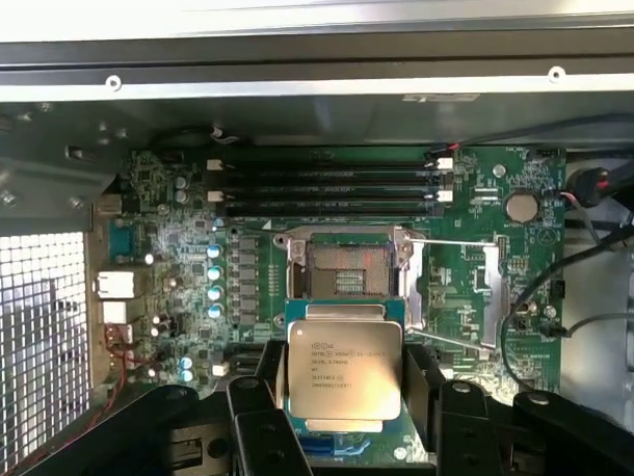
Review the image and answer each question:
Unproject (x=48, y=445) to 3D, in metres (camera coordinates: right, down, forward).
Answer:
(-0.146, 0.113, 0.219)

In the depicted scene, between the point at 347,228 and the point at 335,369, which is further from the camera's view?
the point at 347,228

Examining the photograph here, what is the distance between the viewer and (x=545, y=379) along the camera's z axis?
11.10 inches

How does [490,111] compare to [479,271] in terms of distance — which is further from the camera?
[479,271]

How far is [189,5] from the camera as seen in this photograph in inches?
4.97

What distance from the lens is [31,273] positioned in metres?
0.304

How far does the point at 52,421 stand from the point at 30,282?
112mm

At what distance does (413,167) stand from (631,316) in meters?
0.185

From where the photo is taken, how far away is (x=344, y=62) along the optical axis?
0.416 ft

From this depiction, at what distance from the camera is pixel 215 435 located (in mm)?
96

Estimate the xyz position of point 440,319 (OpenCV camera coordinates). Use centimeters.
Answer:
(8.5, 5.6, 28.3)

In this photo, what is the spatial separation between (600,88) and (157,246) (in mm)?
265

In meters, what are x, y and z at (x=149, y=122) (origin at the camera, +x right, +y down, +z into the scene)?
(-0.089, -0.061, 0.215)

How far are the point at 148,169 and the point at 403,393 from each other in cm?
23.3

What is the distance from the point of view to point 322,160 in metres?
0.280

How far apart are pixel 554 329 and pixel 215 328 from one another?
230 mm

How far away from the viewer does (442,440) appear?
0.080 metres

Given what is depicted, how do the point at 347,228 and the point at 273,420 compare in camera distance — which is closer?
the point at 273,420

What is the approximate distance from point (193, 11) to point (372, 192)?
175mm

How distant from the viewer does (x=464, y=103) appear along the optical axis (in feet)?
0.587

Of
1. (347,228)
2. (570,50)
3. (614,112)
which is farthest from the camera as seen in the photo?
(347,228)

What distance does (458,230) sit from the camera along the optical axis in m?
0.280

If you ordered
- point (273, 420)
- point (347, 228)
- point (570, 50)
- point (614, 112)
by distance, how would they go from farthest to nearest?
point (347, 228), point (614, 112), point (570, 50), point (273, 420)
